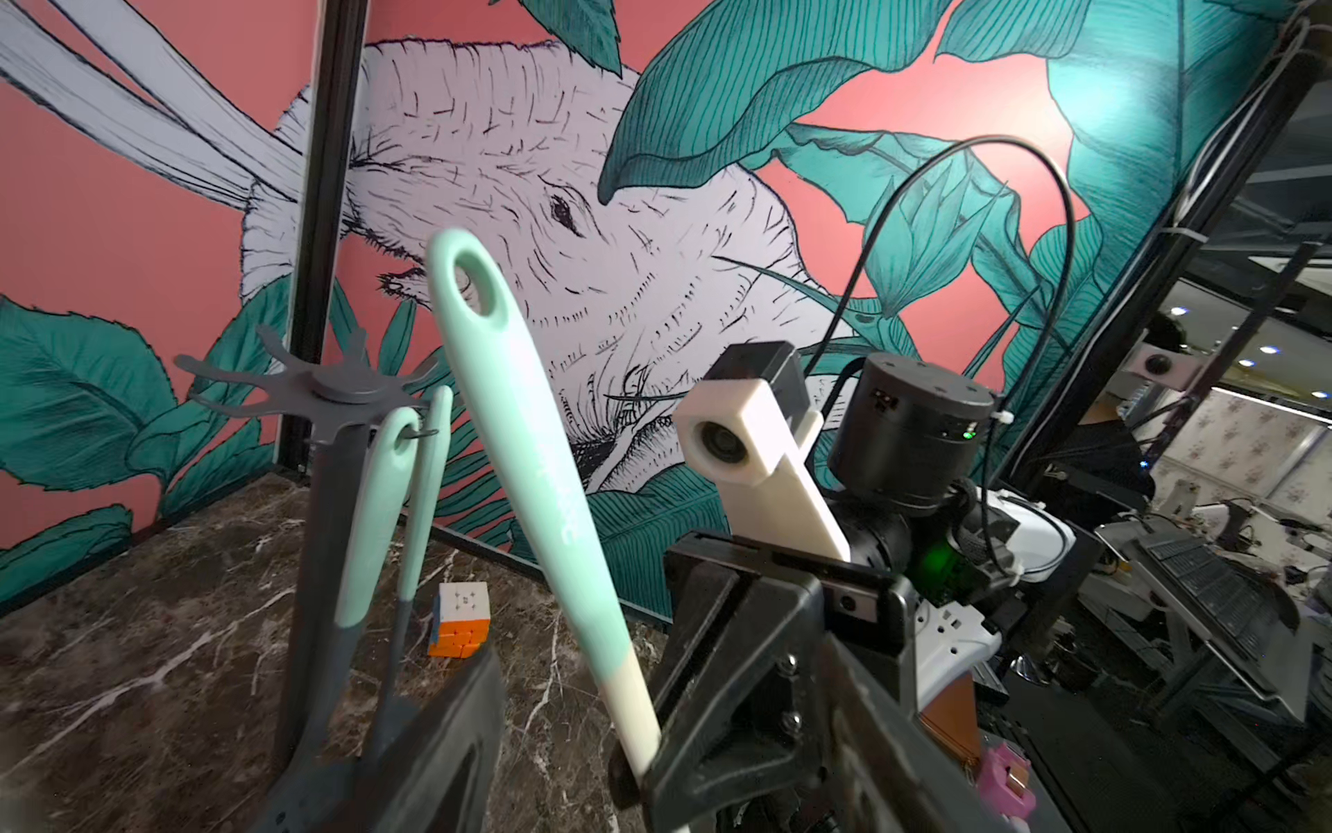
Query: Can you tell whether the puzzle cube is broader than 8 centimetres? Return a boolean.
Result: false
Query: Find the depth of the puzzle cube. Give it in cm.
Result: 53.0 centimetres
